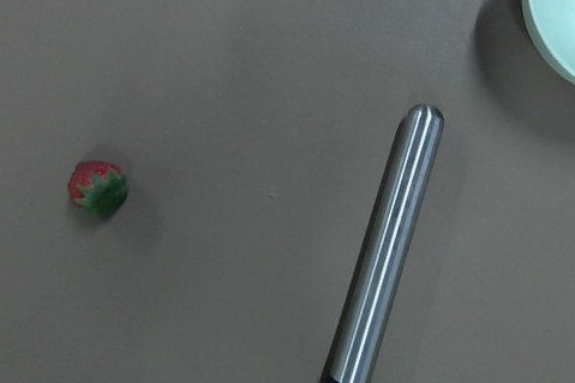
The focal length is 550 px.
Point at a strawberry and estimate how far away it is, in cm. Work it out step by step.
Pixel: (97, 189)
Edges: (72, 174), (125, 199)
Span in the image = √((125 - 72)² + (199 - 174)²) = 59 px
True span ≈ 3.3 cm
Depth = focal length × true span / span in the image = 550 × 3.3 / 59 = 30.8 cm
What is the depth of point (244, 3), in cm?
36.1
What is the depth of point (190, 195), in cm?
34.9
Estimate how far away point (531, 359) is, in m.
0.348
